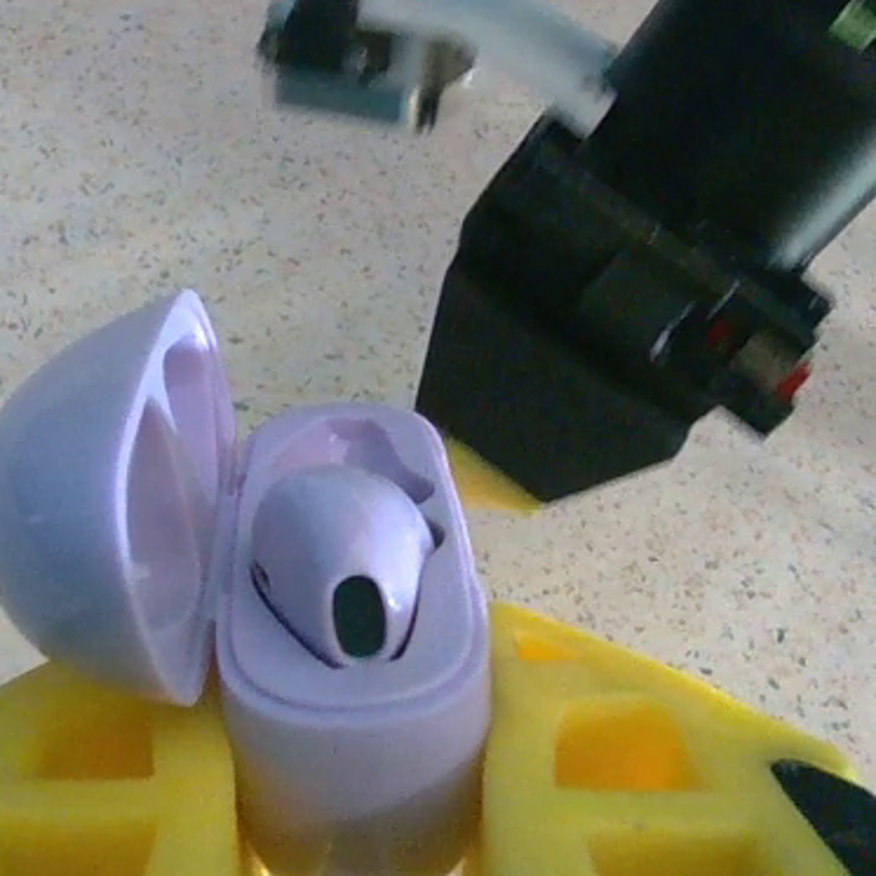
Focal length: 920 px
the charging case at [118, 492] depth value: 2.3 inches
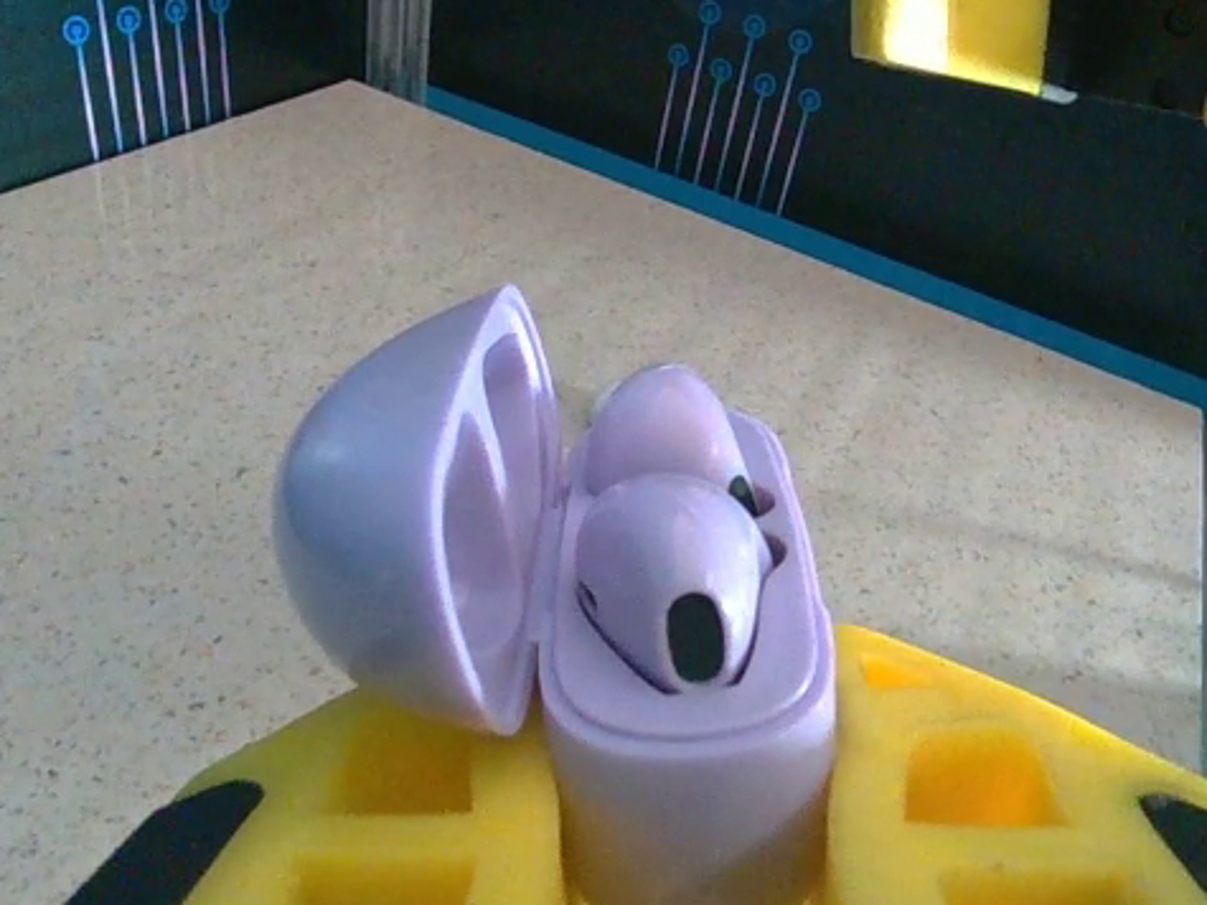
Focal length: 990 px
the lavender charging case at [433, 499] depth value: 2.3 inches
